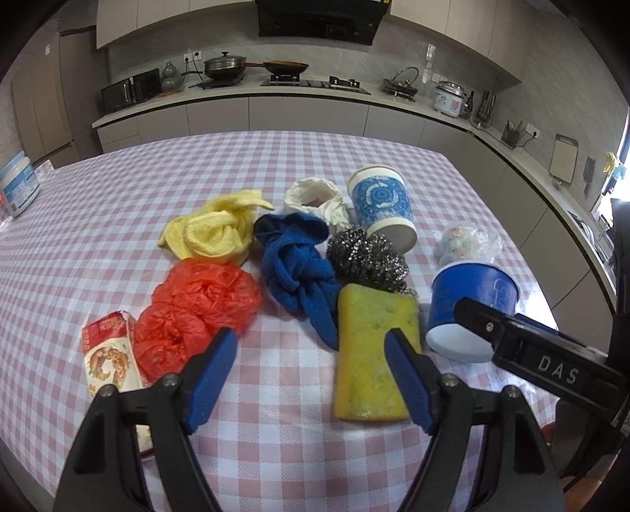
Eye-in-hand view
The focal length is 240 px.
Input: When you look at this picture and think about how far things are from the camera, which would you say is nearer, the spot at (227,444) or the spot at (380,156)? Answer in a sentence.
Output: Checking the spot at (227,444) against the spot at (380,156), the one with less depth is the spot at (227,444).
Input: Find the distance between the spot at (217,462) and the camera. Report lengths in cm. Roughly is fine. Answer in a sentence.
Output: The z-distance from the camera to the spot at (217,462) is 12 centimetres.
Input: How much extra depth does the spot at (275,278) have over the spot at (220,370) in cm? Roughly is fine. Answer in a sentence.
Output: Along the optical axis, the spot at (275,278) is offset behind the spot at (220,370) by 9 centimetres.
